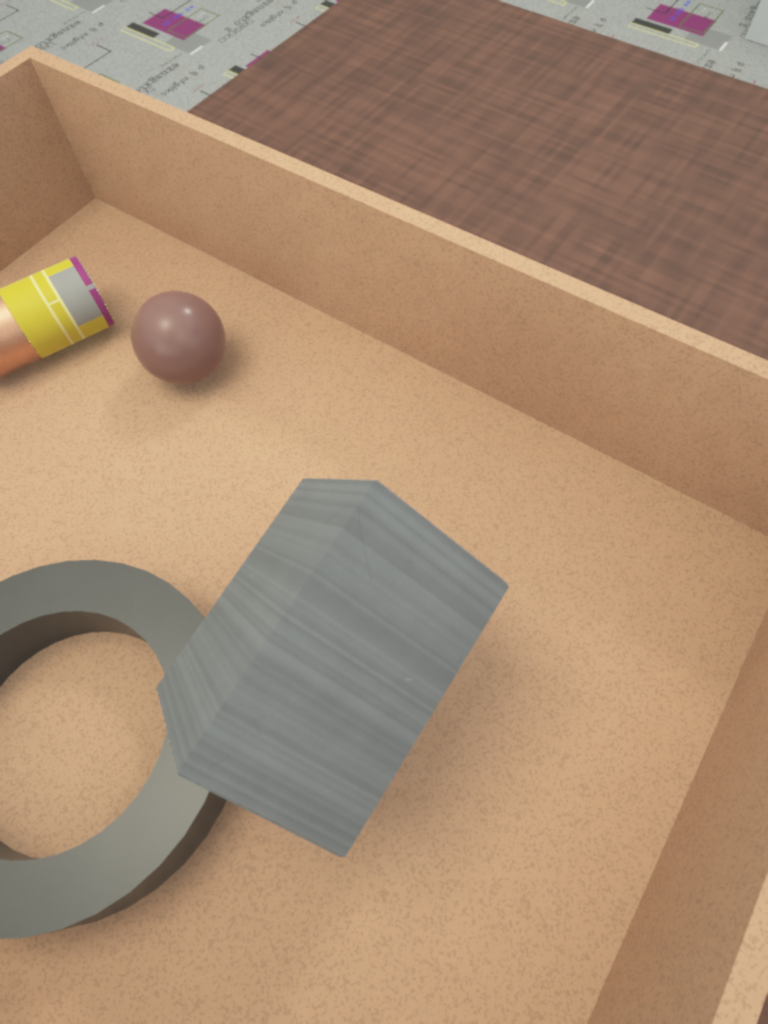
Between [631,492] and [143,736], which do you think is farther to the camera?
[631,492]

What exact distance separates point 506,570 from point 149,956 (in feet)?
0.565

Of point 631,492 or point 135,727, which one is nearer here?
point 135,727

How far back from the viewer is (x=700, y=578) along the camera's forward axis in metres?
0.250

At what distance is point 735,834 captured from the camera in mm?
167

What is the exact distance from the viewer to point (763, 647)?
0.224m

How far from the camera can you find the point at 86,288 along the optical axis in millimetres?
291

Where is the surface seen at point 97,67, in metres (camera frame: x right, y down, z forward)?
(-0.786, -1.220, 1.799)

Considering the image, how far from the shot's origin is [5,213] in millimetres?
325

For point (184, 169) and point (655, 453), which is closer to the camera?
point (655, 453)

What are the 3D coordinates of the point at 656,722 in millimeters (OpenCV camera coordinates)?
(94, 73, 226)

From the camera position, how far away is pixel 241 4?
1.933 m

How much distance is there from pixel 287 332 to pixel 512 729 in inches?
8.04

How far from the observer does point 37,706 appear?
23.4cm

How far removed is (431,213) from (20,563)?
266mm

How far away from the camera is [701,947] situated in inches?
5.96

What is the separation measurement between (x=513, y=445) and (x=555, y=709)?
0.110 meters
